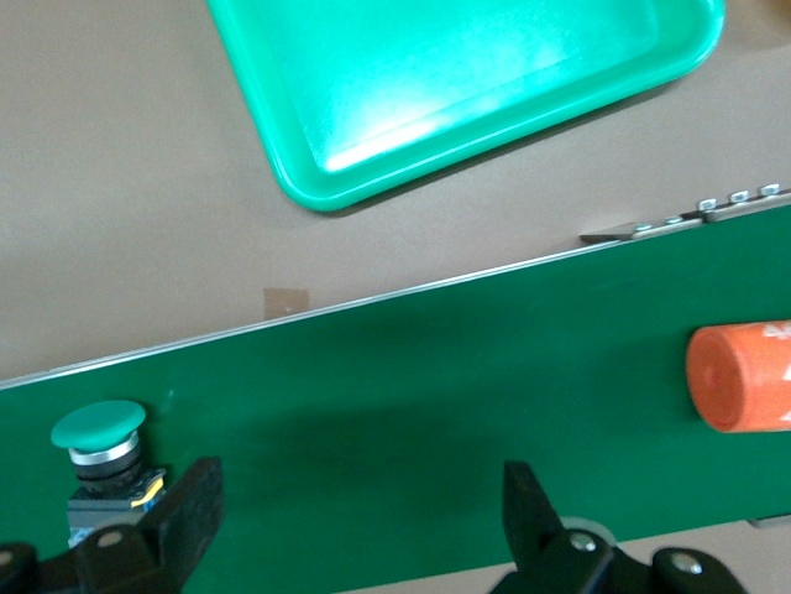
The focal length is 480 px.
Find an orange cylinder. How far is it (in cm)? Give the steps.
Position in the image: (743, 376)
Opposite edges: (738, 324), (738, 432)
Apparent size = 432 - 324 = 108 px
True size ~ 4.5 cm
Distance = focal length * true size / apparent size = 480 * 4.5 / 108 = 20.0 cm
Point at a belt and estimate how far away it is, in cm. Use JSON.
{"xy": [334, 433], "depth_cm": 24.1}
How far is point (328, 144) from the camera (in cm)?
28.8
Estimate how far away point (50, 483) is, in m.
0.26
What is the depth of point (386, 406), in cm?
23.8
